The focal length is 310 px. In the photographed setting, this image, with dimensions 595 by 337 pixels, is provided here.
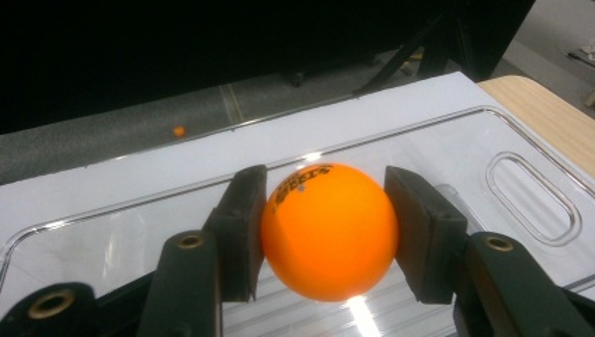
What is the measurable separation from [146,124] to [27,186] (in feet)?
3.516

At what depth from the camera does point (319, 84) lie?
1.374 meters

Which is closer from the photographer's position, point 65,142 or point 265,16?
point 265,16

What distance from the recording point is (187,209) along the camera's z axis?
15.7 centimetres

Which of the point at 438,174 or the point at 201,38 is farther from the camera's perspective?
the point at 201,38

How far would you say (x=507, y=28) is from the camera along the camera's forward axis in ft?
3.533

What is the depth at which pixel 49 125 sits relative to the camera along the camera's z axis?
48.14 inches

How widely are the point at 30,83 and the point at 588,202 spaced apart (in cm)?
138.0

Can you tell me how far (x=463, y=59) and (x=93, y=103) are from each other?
1.446 meters

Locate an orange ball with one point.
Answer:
(327, 230)

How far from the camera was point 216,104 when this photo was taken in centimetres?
128.4

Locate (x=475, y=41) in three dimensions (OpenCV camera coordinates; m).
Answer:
(0.696, -0.496, 1.183)

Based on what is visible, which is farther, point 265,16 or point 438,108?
point 265,16

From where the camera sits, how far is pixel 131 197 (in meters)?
0.234

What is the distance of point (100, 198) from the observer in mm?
233

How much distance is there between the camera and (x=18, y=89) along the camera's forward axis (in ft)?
3.351

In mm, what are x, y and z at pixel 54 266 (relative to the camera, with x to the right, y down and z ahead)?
(-117, 47, 146)

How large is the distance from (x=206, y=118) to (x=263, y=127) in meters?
1.027
